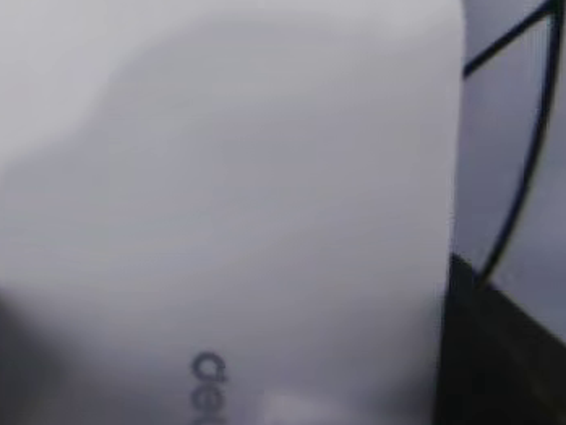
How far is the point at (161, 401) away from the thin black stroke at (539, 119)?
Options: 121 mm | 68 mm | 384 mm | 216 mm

68 mm

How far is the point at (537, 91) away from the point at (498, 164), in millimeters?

12 mm

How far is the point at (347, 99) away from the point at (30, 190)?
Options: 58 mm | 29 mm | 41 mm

41 mm

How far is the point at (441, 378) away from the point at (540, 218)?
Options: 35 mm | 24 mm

35 mm

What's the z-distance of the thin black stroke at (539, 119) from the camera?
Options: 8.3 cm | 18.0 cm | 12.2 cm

12.2 cm

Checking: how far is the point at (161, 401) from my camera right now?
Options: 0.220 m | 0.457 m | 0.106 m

0.106 m

